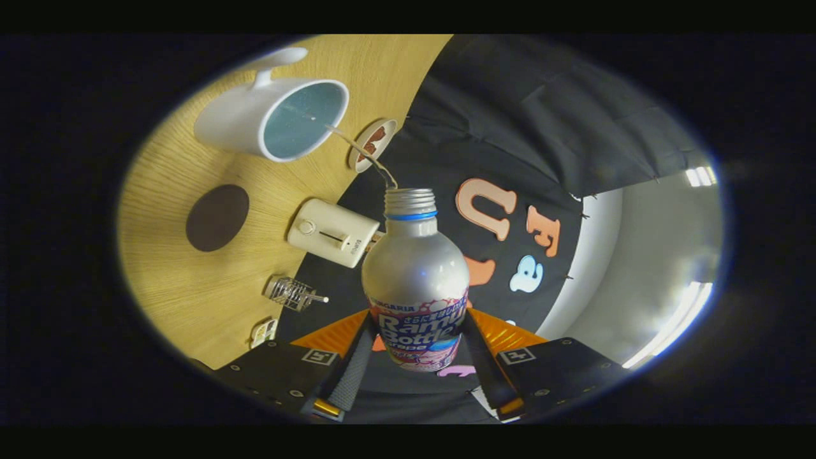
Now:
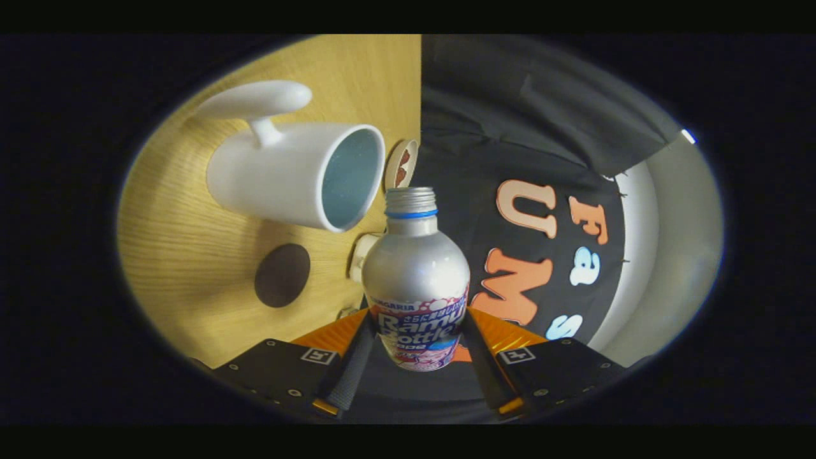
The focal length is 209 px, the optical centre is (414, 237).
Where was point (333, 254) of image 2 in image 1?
[274, 209]
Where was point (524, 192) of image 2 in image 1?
[486, 193]
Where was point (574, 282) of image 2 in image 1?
[513, 287]
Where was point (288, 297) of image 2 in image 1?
[216, 242]
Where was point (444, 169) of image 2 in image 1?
[415, 156]
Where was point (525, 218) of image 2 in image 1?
[479, 217]
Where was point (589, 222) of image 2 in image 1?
[542, 234]
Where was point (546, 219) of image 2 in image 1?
[499, 222]
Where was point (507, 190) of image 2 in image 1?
[470, 187]
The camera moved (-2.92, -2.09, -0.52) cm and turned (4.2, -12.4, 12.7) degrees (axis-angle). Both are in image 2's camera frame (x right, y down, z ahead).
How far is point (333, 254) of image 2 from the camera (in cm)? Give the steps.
Same point in image 1: (274, 209)
Lens distortion: too large to triangulate
Estimated depth ~ 33.4 cm
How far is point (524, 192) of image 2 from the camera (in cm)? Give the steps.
Same point in image 1: (486, 193)
Lens distortion: too large to triangulate
Estimated depth ~ 73.5 cm
